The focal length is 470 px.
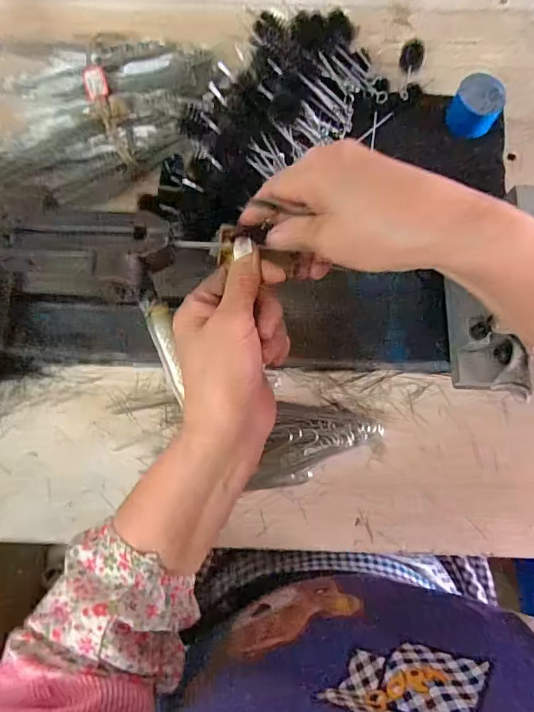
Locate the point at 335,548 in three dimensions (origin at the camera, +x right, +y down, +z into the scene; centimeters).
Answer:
(6.0, 16.9, 40.9)

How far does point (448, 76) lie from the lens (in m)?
0.51

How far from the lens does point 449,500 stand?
416mm

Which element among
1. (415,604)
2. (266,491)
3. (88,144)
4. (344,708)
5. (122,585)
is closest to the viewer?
(344,708)

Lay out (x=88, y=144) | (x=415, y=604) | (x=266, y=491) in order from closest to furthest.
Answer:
(x=415, y=604)
(x=266, y=491)
(x=88, y=144)

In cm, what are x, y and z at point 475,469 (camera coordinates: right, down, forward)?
(19.0, 10.3, 42.5)

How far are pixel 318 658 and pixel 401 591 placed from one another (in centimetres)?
7.7

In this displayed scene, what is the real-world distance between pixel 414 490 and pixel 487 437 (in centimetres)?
8.7

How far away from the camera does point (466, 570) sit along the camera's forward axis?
17.39 inches

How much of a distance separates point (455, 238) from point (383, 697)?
226 millimetres

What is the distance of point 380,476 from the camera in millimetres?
417

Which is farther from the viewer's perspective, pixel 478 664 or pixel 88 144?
pixel 88 144

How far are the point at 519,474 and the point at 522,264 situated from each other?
280 mm

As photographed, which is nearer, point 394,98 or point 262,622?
point 262,622

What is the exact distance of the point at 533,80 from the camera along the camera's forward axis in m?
0.52

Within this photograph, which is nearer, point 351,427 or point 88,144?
point 351,427

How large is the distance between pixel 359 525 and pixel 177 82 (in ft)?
1.55

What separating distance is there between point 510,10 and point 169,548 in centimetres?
68.0

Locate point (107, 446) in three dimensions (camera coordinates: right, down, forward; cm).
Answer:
(-14.5, 8.2, 42.4)

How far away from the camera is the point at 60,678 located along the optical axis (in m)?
0.25

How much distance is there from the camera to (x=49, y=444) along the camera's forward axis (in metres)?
0.42

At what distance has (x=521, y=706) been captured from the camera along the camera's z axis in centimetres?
20.2

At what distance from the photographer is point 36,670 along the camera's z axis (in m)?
0.25
